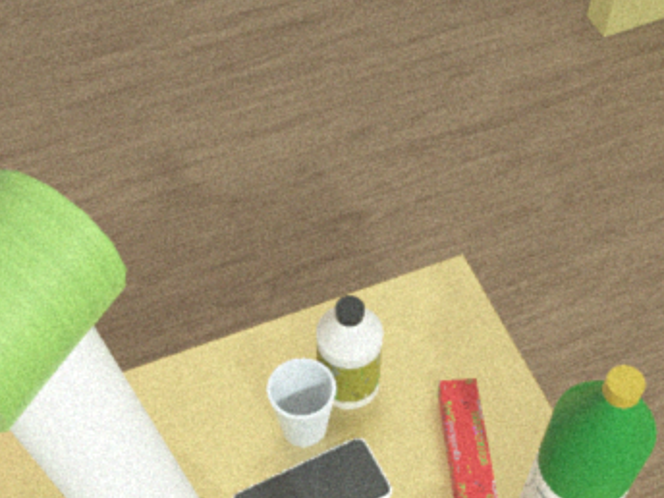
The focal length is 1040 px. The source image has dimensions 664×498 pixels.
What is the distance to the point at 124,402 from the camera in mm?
694

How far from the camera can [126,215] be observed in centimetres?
208.5

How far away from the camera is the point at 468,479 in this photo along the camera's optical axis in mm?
1063

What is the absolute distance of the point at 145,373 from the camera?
3.854 feet

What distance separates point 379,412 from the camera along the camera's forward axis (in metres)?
1.145

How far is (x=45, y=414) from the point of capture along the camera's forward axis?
2.095 ft

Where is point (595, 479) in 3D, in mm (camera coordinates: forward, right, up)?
(867, 222, -194)

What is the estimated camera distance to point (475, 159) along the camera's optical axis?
2164 millimetres

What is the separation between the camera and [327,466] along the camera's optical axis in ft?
3.604

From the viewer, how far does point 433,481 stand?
3.597 ft
